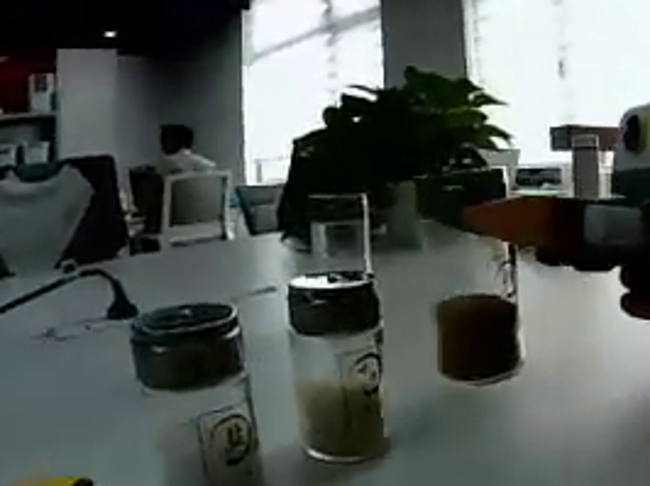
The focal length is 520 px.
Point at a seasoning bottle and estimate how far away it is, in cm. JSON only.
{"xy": [333, 308], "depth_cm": 22.8}
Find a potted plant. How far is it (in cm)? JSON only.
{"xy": [389, 137], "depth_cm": 100.7}
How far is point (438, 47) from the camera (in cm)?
277.3
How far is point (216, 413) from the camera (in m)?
0.175
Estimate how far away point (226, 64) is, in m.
4.302
